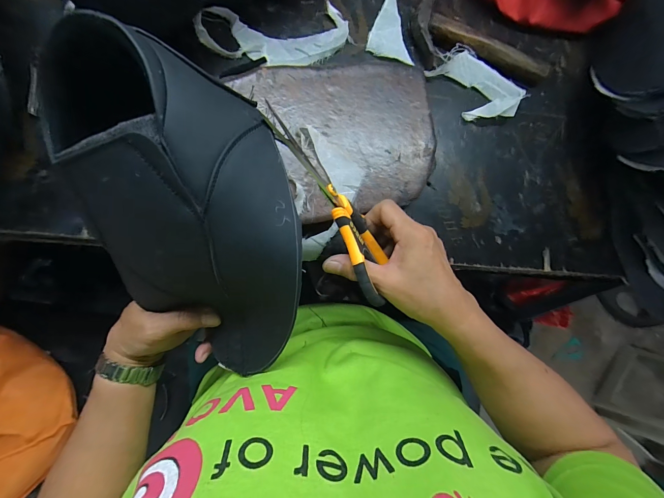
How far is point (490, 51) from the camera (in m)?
0.374
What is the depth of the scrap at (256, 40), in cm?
35.0
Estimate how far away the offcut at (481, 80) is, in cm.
38.1
